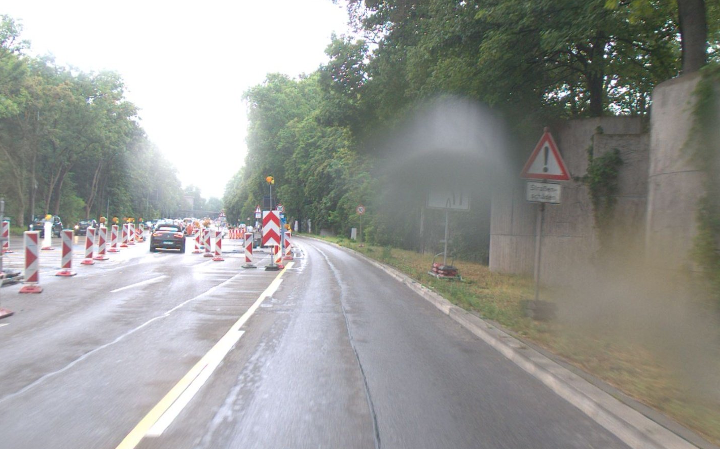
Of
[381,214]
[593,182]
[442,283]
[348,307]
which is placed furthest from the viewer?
[381,214]

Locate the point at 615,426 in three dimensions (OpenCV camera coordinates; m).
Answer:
(1.98, 1.50, 6.34)

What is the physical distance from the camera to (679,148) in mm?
13143

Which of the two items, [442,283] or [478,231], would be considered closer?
[442,283]

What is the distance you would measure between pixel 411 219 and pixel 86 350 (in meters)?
50.4

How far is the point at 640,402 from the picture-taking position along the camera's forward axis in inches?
261

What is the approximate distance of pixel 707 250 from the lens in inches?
481

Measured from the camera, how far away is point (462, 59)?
2544 cm

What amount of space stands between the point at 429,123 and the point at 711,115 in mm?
13866

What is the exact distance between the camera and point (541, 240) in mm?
23337

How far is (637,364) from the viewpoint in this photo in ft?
26.7

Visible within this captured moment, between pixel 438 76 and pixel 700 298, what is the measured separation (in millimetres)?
15284

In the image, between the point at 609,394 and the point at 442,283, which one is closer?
the point at 609,394

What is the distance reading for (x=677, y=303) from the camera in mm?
13149

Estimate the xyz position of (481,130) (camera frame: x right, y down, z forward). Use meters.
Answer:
(3.31, -2.44, 22.17)

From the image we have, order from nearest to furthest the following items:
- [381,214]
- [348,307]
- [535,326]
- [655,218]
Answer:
[535,326] < [655,218] < [348,307] < [381,214]

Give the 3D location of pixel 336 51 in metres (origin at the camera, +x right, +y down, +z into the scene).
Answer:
(-1.32, -9.41, 46.66)

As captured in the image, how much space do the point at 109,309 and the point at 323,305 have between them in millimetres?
3944

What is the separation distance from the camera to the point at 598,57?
23.9m

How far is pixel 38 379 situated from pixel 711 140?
1001 cm

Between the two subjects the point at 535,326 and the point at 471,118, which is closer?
the point at 535,326

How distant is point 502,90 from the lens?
73.5ft

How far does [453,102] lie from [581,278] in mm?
5737
